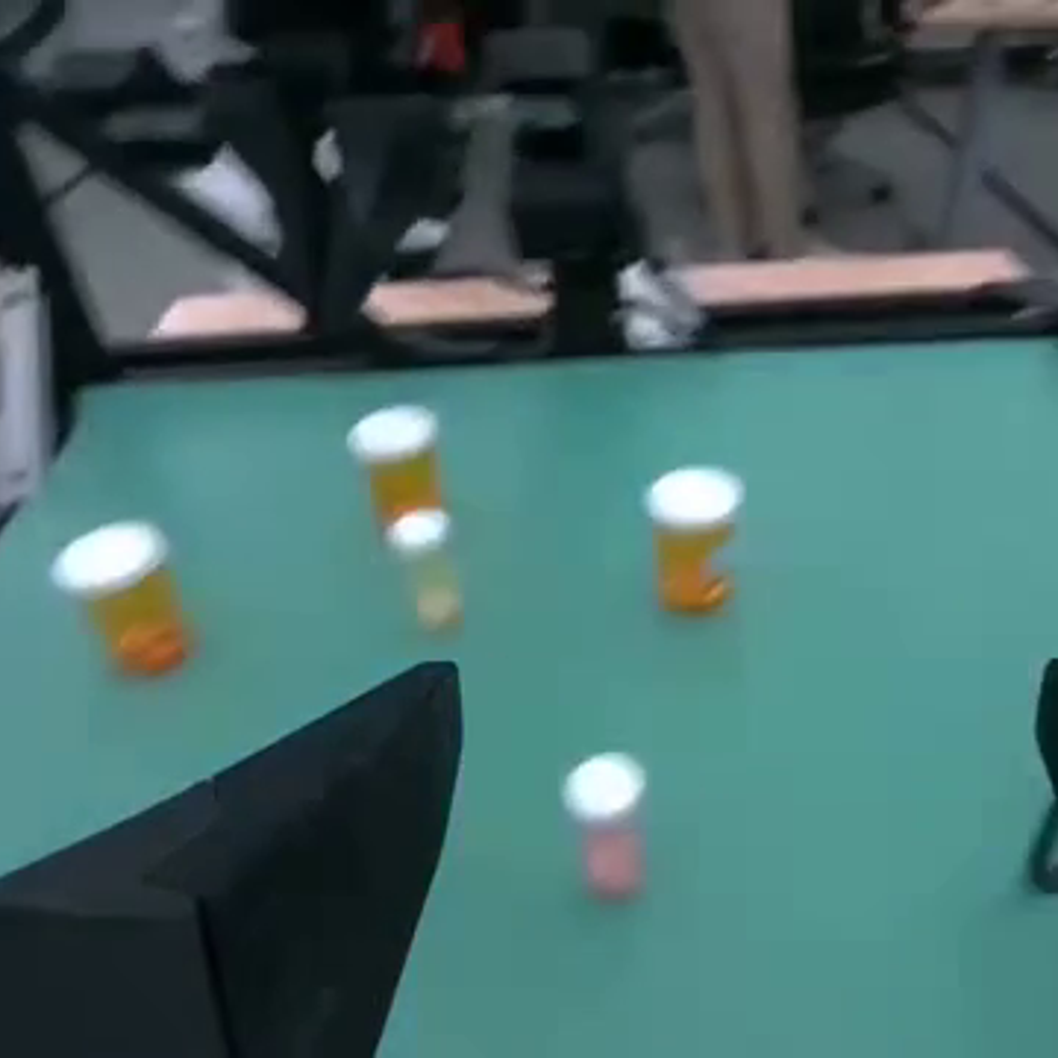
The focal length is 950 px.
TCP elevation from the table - 267 mm
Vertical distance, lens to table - 351 mm
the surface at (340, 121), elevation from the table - 256 mm
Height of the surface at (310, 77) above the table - 266 mm
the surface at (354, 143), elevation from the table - 249 mm
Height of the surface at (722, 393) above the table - 0 mm
